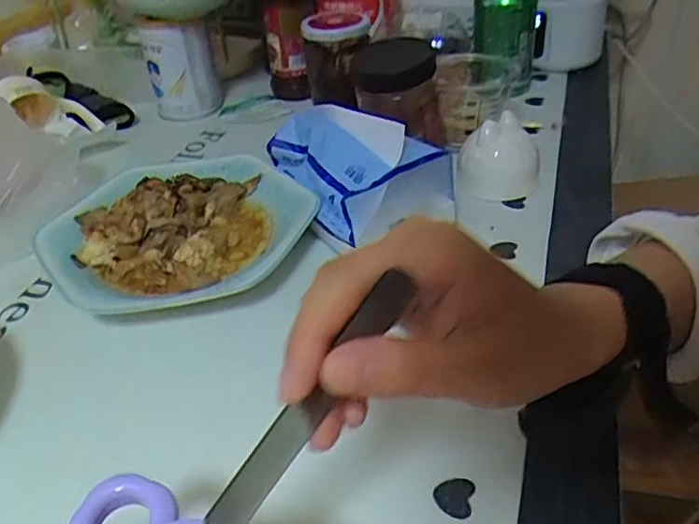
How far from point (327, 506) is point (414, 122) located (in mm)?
356

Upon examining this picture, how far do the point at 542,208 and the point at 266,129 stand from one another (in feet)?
1.02

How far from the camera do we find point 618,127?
96.9 cm

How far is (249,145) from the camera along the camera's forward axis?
661 mm

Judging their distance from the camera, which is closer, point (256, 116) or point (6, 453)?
point (6, 453)

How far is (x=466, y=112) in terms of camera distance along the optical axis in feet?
1.81

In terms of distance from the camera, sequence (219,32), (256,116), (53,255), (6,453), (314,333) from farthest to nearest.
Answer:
(219,32)
(256,116)
(53,255)
(6,453)
(314,333)

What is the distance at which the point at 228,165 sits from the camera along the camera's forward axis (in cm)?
53.6

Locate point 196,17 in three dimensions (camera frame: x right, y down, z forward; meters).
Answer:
(-0.162, -0.260, 0.655)

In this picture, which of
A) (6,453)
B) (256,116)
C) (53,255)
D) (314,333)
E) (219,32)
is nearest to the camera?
(314,333)

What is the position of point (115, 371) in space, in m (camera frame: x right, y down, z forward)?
(-0.151, 0.070, 0.397)

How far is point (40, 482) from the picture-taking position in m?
0.39

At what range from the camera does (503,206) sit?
19.80 inches

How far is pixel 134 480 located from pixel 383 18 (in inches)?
23.27

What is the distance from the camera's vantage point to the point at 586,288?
266 mm

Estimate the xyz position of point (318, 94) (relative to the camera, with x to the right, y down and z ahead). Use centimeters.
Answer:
(-3.1, -16.6, 61.4)

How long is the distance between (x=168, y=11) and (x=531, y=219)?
416 millimetres

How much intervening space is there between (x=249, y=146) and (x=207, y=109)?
0.08m

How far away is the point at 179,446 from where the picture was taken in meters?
0.41

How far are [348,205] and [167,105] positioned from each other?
37.0cm

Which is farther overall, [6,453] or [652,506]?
[652,506]

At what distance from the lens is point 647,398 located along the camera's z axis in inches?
10.85

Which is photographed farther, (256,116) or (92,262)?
(256,116)
